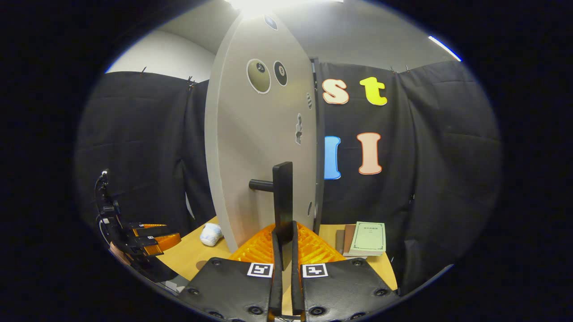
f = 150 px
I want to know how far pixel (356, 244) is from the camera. 488 mm
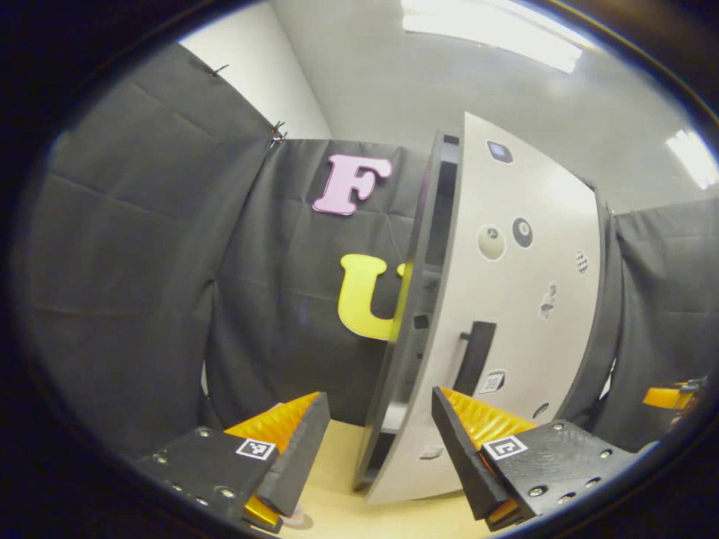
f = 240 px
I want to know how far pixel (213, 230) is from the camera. 806 mm
